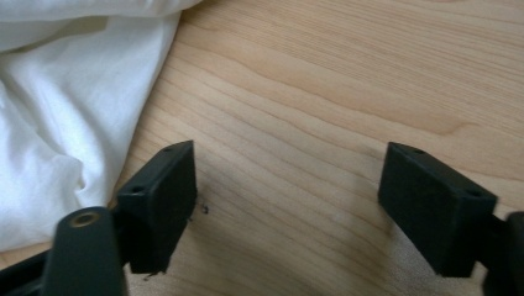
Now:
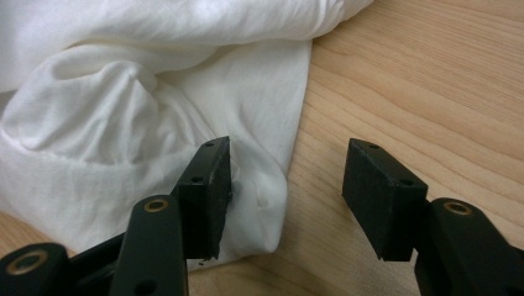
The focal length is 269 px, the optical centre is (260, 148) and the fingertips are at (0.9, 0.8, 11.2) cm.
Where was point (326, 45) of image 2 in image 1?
[196, 22]
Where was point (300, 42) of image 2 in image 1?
[158, 20]
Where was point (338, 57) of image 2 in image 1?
[207, 33]
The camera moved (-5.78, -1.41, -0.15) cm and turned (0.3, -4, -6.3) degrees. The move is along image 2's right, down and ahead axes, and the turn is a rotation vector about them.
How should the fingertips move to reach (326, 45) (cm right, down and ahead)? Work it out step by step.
Same point in image 1: (196, 22)
Lens distortion: small
With the camera's turn undone = (196, 22) rotated by (-0.3, 4, 6.3) degrees = (229, 20)
Shift in x = 229 - 326 = -97 px
Pixels from centre = 229 - 260 = -31 px
Depth = (focal length * move right - pixels from centre * move ahead) / shift = (269 * (-5.78) - (-31) * (-0.15)) / (-97) = (-1554.82 - 4.65) / (-97) = -1559.47 / (-97) = 16.1 cm
Right of the camera = (x - centre x) * depth / focal length = (326 - 260) * 16.1 / 269 = 4.0 cm
Down from the camera = (y - centre y) * depth / focal length = (45 - 148) * 16.1 / 269 = -6.2 cm
Offset = (right, down, depth) - fingertips = (4.0, -6.2, 16.1) - (0.9, 0.8, 11.2) = (3.1, -7.0, 4.9) cm
Would closing now pinch that exact spot? no
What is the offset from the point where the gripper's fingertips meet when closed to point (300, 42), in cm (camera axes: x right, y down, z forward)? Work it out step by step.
Same point in image 1: (158, 20)
Lens distortion: small
With the camera's turn undone = (158, 20) rotated by (-0.3, 4, 6.3) degrees = (193, 15)
Shift in x = 193 - 300 = -107 px
Pixels from centre = 193 - 260 = -67 px
Depth = (focal length * move right - pixels from centre * move ahead) / shift = (269 * (-5.78) - (-67) * (-0.15)) / (-107) = (-1554.82 - 10.05) / (-107) = -1564.87 / (-107) = 14.6 cm
Right of the camera = (x - centre x) * depth / focal length = (300 - 260) * 14.6 / 269 = 2.2 cm
Down from the camera = (y - centre y) * depth / focal length = (42 - 148) * 14.6 / 269 = -5.8 cm
Offset = (right, down, depth) - fingertips = (2.2, -5.8, 14.6) - (0.9, 0.8, 11.2) = (1.3, -6.6, 3.4) cm
Would closing now pinch that exact spot? no
